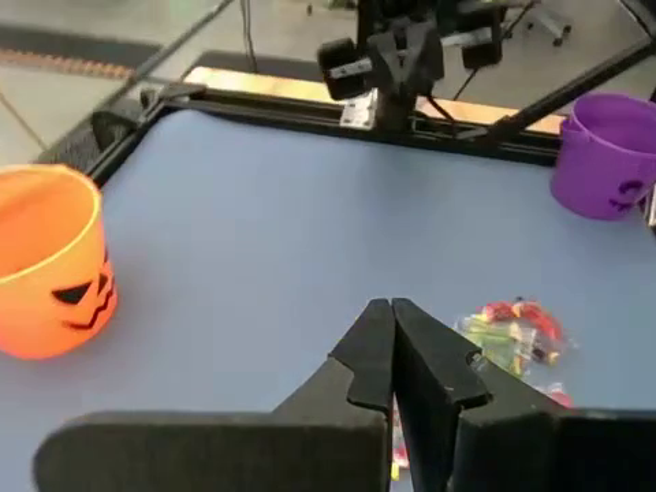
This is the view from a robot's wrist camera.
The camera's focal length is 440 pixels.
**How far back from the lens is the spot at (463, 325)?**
17.4 in, roughly.

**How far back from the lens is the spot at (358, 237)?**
21.1 in, roughly.

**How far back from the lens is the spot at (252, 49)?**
128.0 in, roughly.

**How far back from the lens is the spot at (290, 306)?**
17.9 in, roughly.

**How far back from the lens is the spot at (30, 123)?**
93.9 in, roughly.

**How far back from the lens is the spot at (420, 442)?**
3.0 in, roughly.

